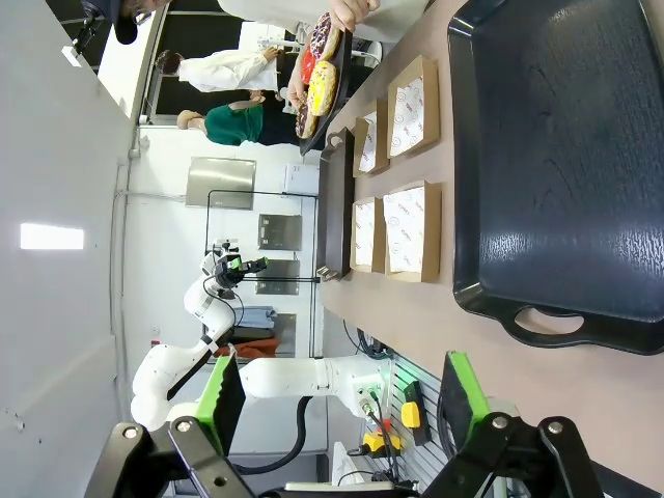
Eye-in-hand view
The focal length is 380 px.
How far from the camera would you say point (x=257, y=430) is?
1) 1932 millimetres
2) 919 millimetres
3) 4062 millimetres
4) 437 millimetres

3

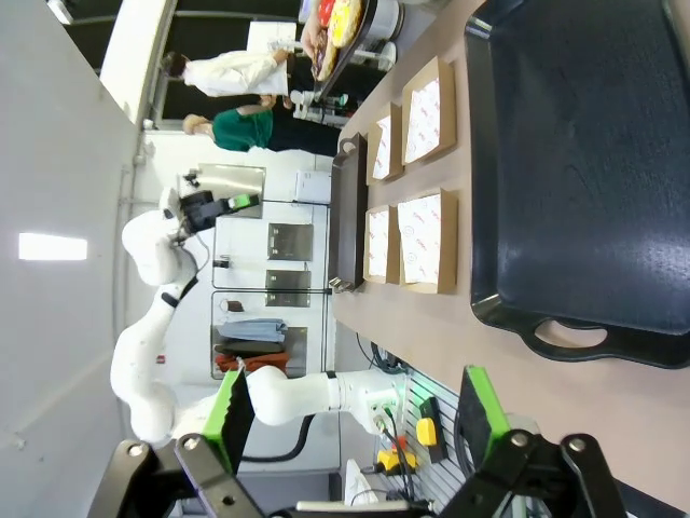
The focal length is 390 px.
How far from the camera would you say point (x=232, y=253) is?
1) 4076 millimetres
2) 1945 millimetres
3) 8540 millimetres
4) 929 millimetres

1

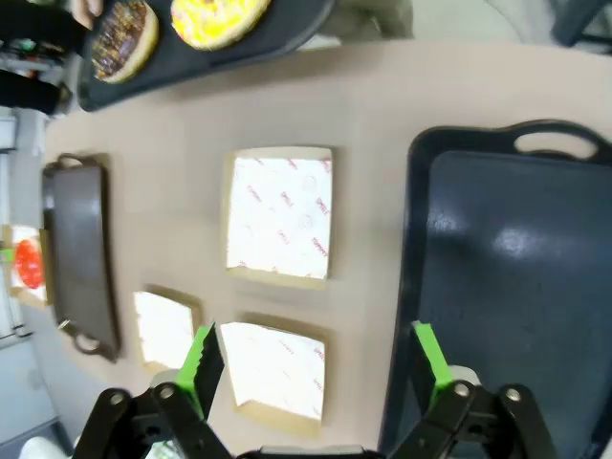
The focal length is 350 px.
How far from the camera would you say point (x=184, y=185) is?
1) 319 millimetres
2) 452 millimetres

2

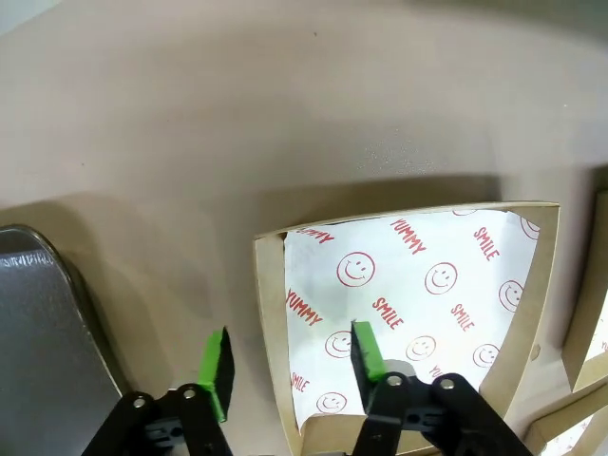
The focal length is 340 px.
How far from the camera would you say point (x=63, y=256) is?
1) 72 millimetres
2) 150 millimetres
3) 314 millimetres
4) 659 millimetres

2

